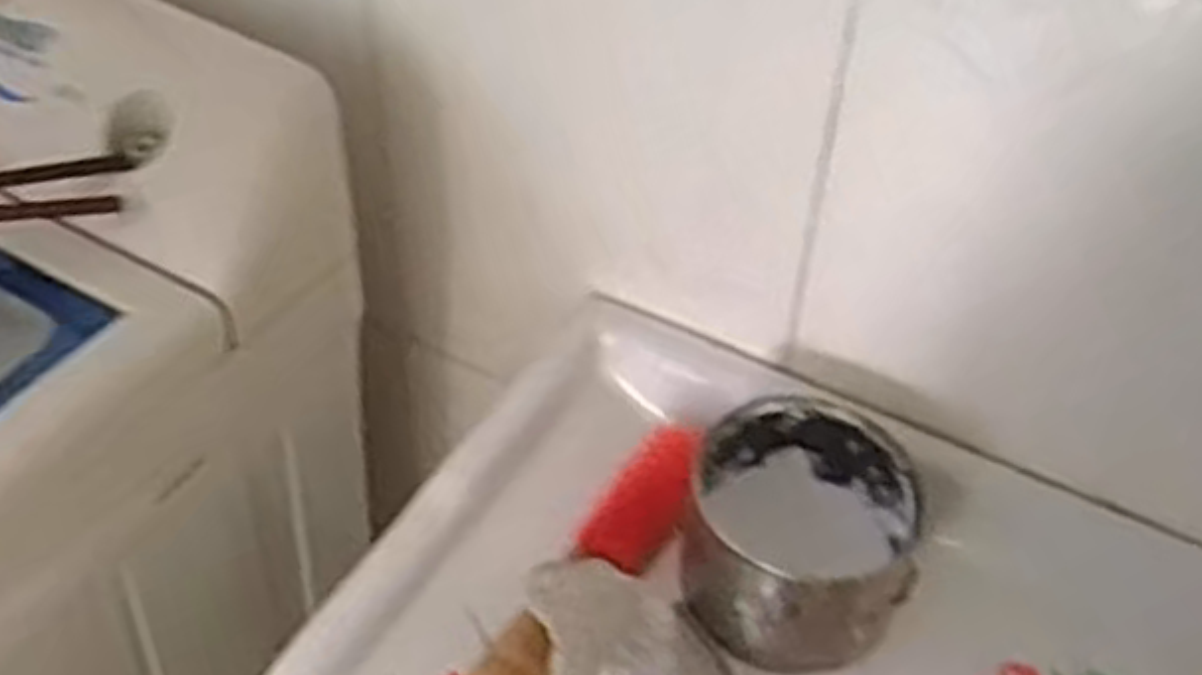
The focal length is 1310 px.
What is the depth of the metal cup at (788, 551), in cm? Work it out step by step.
Edge pixels: (793, 394), (793, 674)
Real span: about 12.8 cm
Apparent span = 674 - 394 = 280 px
Depth = focal length * real span / apparent span = 1310 * 12.8 / 280 = 59.9 cm
